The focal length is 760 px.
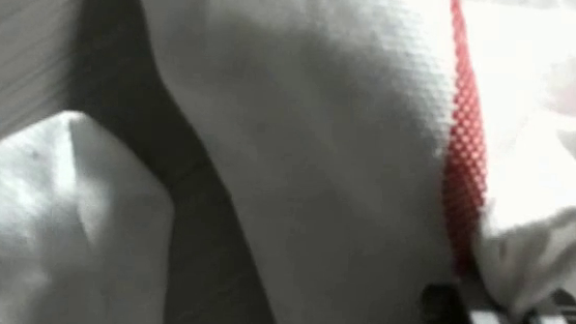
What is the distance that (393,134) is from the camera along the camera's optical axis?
0.514 ft

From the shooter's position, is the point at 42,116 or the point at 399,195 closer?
the point at 399,195

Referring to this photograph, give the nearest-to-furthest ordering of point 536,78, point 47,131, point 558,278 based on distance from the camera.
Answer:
point 558,278
point 536,78
point 47,131

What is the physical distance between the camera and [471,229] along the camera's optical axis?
5.97 inches

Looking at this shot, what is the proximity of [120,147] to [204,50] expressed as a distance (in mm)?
43

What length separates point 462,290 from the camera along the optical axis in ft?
0.496

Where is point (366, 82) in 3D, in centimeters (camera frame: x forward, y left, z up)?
(15.7, -1.6, 1.6)

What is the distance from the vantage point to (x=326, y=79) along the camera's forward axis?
0.536 ft

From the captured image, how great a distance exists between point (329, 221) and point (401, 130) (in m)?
0.033

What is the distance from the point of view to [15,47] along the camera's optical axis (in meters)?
0.219

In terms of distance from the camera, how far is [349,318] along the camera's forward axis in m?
0.183

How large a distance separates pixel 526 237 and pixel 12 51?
0.149 m

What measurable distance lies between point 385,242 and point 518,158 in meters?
0.035

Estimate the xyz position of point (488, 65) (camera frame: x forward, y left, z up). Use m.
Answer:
(0.167, -0.044, 0.021)

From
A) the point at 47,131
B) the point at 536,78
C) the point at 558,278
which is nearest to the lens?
the point at 558,278

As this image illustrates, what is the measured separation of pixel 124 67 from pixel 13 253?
0.057 metres

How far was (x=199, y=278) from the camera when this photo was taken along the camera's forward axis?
214mm

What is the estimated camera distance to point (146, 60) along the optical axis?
214 mm

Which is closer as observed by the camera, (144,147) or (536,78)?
(536,78)

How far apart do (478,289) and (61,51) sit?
0.432 feet

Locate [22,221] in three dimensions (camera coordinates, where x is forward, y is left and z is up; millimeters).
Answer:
(201, 68, -16)

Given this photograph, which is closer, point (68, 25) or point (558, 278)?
point (558, 278)

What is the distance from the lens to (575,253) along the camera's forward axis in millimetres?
145
